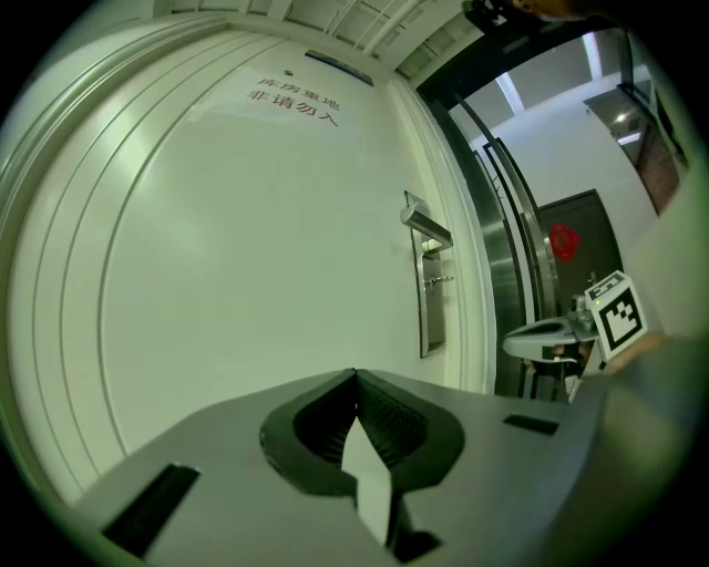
<question>What's the 3D distance the surface at [391, 175] to the lock plate near [431, 289]? A rough figure will do.</question>
<answer>255 millimeters</answer>
<question>Quick one: depth of the surface at [245, 237]? A rough figure will do.</question>
<answer>159 millimeters</answer>
<question>What distance separates the lock plate near [431, 289] from the camera? A rough figure will do.</question>
<answer>300 millimeters</answer>
<question>depth from camera for the surface at [293, 321]
A rough figure will do.</question>
<answer>173 millimeters</answer>
<question>Need the camera-distance difference: the surface at [409, 206] minus the surface at [260, 207]. A rough figure will do.</question>
<answer>151 millimeters</answer>
<question>Length of the straight line joining the surface at [380, 358] and the surface at [245, 237]? A rough figure will do.</question>
<answer>230 millimeters</answer>
